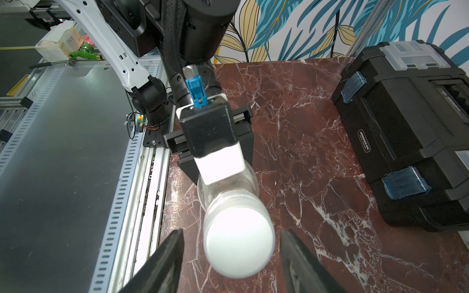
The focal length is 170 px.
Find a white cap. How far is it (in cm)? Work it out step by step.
Location: (238, 227)
Opposite edges: (203, 234), (274, 234)
Apparent size = 274 - 203 = 71 px
Actual size ≈ 3.6 cm
Distance from the camera = focal length * actual size / apparent size = 170 * 3.6 / 71 = 8.6 cm
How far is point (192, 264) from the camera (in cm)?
37.0
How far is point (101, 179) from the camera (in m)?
0.460
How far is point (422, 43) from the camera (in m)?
0.414
